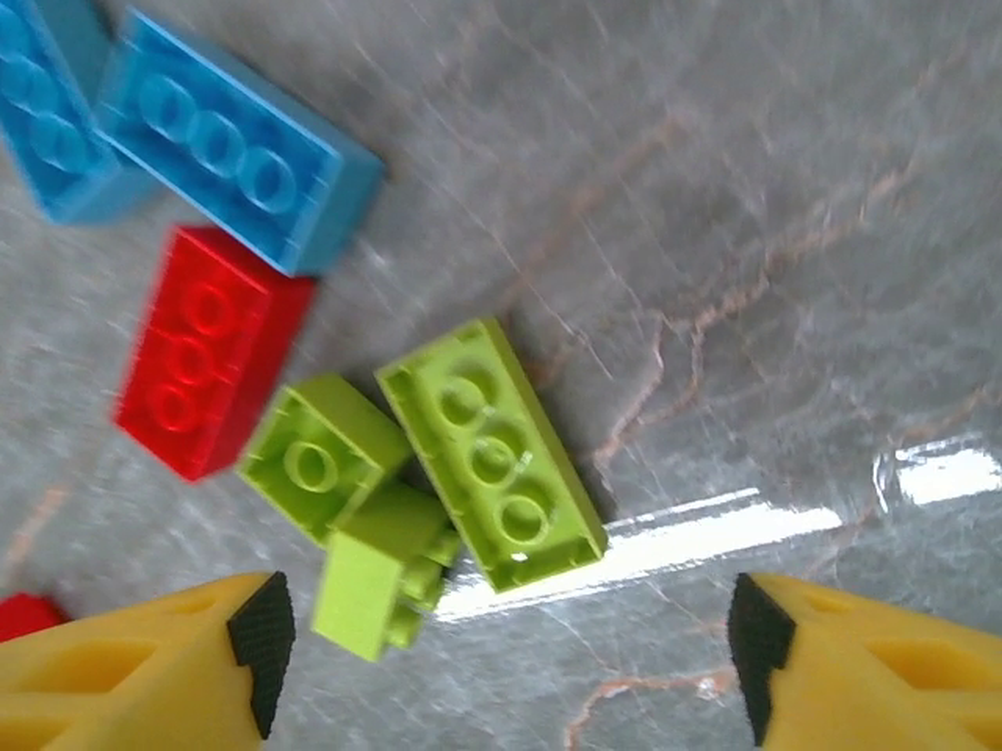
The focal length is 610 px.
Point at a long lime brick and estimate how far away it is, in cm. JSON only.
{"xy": [489, 454], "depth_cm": 15.0}
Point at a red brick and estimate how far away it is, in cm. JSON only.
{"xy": [212, 352], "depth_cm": 16.0}
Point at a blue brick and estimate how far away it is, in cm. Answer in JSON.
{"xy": [243, 157], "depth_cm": 14.2}
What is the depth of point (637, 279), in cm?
14.0
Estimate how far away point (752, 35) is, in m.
0.123
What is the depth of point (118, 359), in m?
0.199
